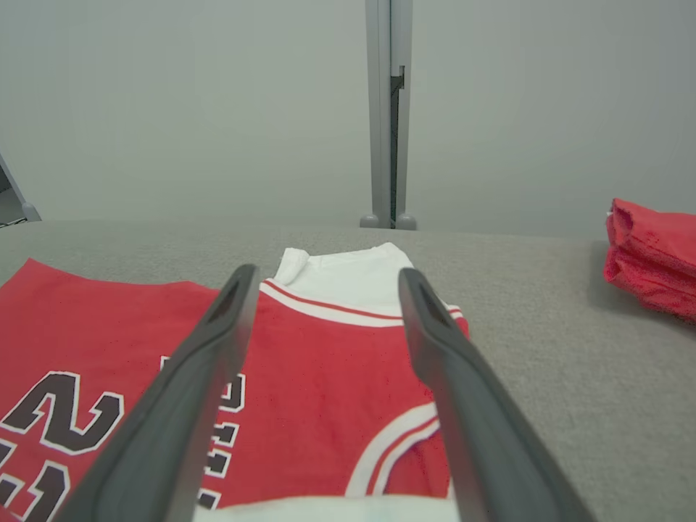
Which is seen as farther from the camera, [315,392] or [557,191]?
[557,191]

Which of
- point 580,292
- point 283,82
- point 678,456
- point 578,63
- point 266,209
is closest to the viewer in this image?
point 678,456

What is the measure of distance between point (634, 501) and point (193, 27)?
0.772 meters

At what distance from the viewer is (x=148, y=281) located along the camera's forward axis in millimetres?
321

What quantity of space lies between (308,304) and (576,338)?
18.3cm

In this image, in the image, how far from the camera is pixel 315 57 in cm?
57.3

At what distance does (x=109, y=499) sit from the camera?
1.98 inches

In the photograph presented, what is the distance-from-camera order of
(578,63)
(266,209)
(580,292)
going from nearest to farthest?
(580,292) → (578,63) → (266,209)

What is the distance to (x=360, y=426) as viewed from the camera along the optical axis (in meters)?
0.187

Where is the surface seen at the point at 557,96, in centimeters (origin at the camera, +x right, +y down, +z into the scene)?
(31.2, -24.6, 53.4)

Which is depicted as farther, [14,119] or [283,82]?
[14,119]

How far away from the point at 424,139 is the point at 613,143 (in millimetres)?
286

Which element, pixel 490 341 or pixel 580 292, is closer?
pixel 490 341

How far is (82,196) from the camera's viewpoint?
867mm

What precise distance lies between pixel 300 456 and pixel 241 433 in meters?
0.036

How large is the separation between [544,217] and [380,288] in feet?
1.586

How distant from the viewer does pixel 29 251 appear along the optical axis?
15.79 inches

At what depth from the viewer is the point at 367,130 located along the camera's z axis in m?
0.620

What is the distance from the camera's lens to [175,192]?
2.583 feet

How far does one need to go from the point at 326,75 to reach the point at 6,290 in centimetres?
51.8

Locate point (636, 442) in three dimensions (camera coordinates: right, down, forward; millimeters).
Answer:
(143, 90, 178)

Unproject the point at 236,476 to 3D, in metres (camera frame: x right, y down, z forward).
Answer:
(-0.054, 0.105, 0.171)

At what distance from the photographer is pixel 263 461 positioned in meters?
0.176
